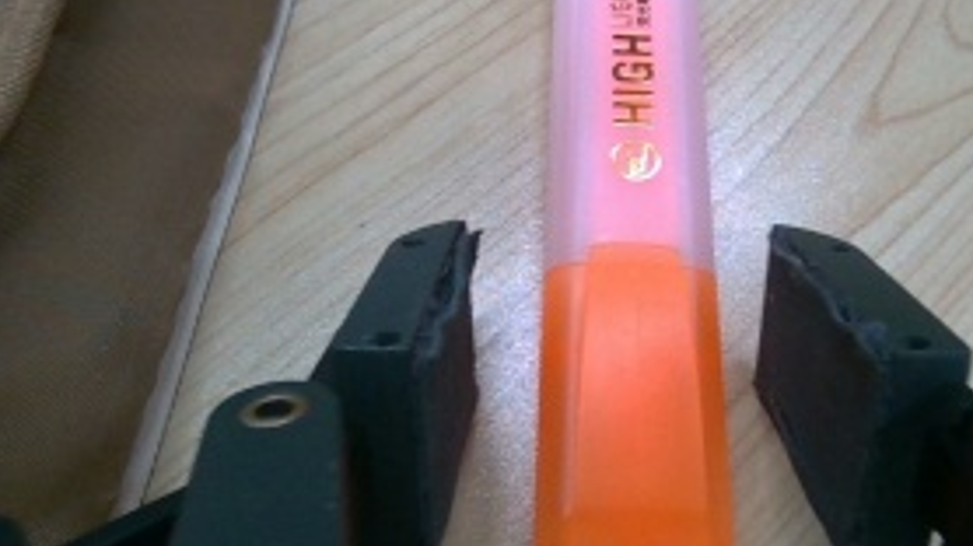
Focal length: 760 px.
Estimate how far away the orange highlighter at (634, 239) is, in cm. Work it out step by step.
Real size ≈ 2.3 cm
Edges: (547, 239), (712, 239)
Apparent size = 712 - 547 = 165 px
Distance from the camera = focal length · real size / apparent size = 760 · 2.3 / 165 = 10.6 cm
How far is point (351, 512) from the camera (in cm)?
6.6
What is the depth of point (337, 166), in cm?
12.6
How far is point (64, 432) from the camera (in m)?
0.089
